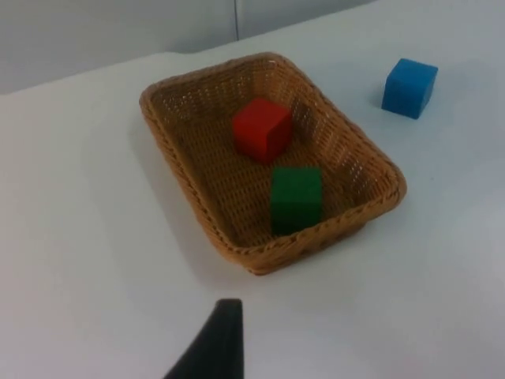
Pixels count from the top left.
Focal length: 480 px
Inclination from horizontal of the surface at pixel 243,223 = 1 degree
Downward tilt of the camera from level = 47 degrees
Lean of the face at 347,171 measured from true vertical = 18 degrees
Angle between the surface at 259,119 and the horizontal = 3 degrees
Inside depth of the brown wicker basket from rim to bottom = 56mm
